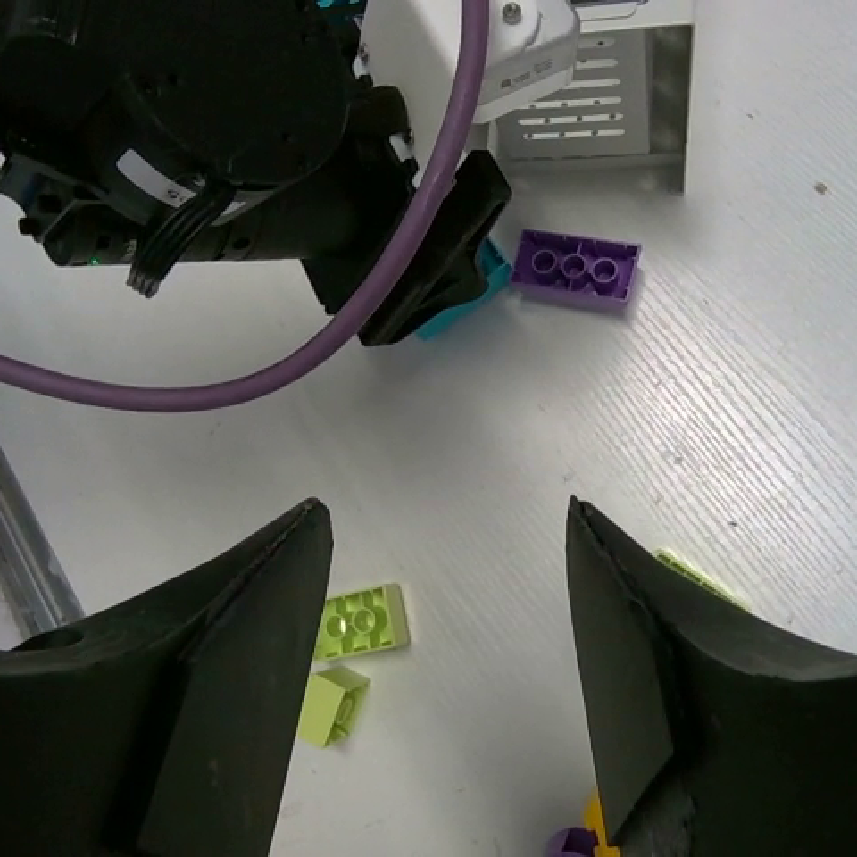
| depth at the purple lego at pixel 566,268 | 370 millimetres |
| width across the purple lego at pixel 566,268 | 35 millimetres |
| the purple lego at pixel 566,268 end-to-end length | 63 millimetres |
